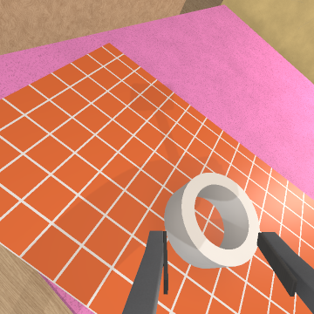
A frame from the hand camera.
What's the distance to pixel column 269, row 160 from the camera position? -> 0.413 m
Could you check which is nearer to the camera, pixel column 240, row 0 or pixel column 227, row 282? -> pixel column 227, row 282
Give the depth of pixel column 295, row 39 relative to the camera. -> 0.662 m
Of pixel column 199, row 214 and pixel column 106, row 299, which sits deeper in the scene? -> pixel column 199, row 214
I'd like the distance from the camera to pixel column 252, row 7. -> 0.686 m
